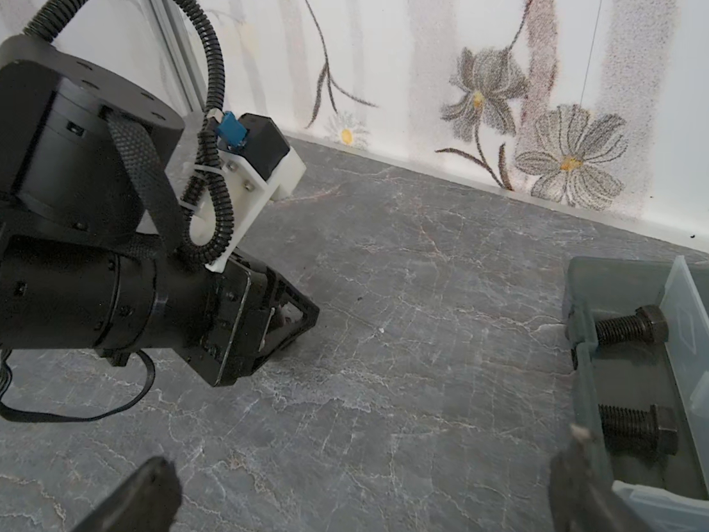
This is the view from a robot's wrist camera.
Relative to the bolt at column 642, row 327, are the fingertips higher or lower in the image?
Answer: In the image, the fingertips appear lower than the bolt at column 642, row 327.
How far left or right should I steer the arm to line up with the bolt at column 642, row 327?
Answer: The side-to-side move that centers the gripper on the bolt at column 642, row 327 is 19.3 centimeters right.
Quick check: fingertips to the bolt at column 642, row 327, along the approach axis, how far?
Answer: Along the gripper's pointing direction, the bolt at column 642, row 327 lies ahead of the fingertips by 16.8 centimeters.
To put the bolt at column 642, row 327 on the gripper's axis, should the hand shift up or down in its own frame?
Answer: To aim directly at the bolt at column 642, row 327, the end effector must shift, in its own frame, down.
